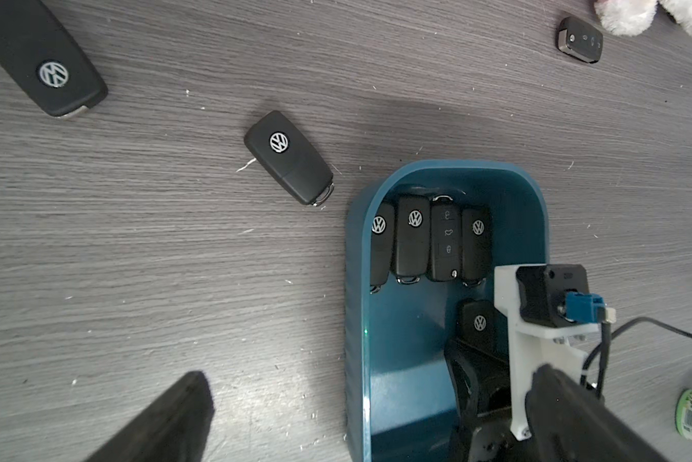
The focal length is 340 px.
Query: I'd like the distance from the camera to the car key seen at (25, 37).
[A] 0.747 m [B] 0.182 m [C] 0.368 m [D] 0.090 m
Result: B
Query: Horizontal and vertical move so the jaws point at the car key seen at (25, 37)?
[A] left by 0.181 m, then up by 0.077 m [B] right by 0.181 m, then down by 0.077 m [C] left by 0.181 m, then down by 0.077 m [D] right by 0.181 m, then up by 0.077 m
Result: A
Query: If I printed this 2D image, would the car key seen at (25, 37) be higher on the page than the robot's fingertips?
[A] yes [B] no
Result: A
